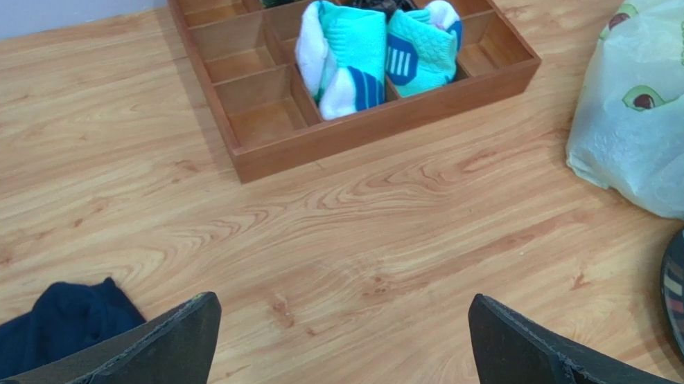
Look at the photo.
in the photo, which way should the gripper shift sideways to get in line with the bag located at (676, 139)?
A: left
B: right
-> B
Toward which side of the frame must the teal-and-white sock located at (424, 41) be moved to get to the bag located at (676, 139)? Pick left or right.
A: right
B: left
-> A
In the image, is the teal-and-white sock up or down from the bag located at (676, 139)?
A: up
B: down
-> A
